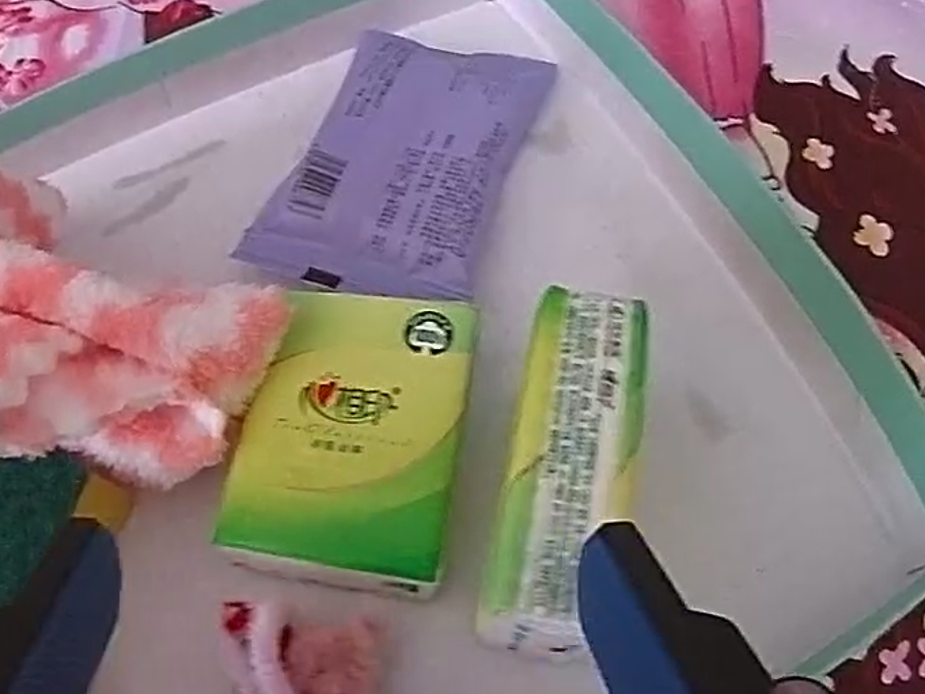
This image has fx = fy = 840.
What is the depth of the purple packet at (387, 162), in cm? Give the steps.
Real size ≈ 5.2 cm
Opposite edges: (314, 133), (495, 205)
Size in the image = sqrt((495 - 314)^2 + (205 - 133)^2) = 195 px
Depth = focal length * real size / size in the image = 840 * 5.2 / 195 = 22.4 cm
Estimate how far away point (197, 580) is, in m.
0.19
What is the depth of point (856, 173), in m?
0.21
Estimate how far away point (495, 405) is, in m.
0.20
